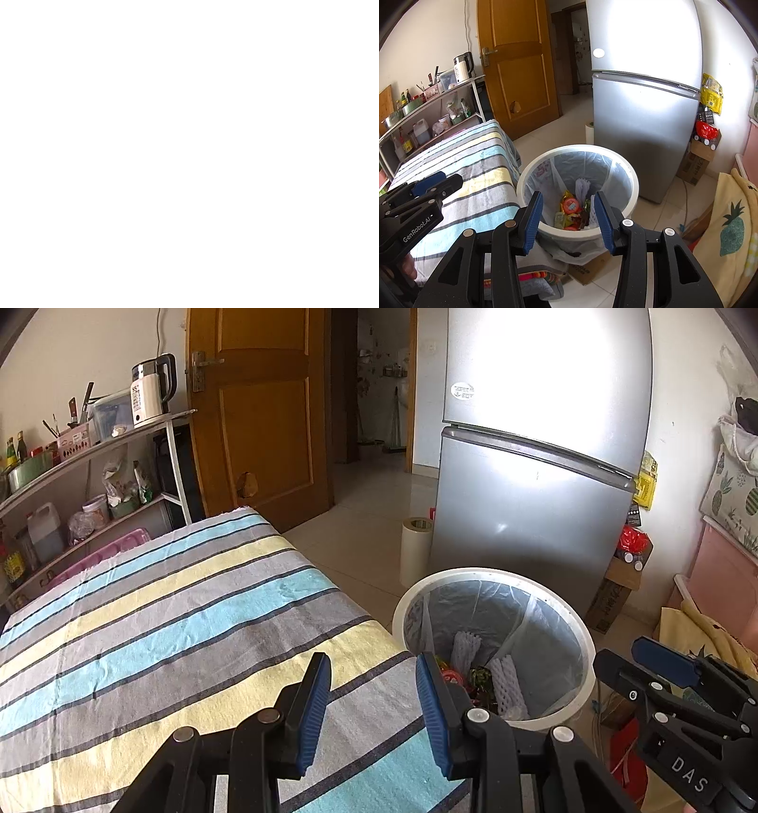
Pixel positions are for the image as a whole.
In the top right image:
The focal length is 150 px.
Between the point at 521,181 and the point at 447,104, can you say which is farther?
the point at 447,104

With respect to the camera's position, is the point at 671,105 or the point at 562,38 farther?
the point at 562,38

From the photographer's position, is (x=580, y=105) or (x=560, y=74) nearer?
(x=580, y=105)

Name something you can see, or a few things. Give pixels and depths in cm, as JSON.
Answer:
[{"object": "bin", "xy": [633, 182], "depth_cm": 25.6}]

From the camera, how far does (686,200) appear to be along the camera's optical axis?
2.145 ft

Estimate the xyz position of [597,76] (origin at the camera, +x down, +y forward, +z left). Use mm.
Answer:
(-377, 574, -135)

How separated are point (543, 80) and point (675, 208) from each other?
1.608m

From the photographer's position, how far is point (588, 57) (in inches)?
109.98

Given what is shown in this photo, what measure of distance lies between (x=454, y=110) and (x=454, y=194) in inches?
48.37

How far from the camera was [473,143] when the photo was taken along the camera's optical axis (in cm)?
37.6

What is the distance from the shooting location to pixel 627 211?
20.9 centimetres

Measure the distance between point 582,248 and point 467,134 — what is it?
0.520 meters

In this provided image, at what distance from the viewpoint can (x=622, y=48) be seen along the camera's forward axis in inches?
16.17

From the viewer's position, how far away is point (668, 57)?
1.020ft

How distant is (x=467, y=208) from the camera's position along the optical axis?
0.611 ft

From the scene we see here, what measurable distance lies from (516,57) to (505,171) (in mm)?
1301

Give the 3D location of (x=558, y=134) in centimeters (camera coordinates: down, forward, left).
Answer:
(-25.1, 143.5, 9.4)

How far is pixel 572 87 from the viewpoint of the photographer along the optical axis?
271.0 cm
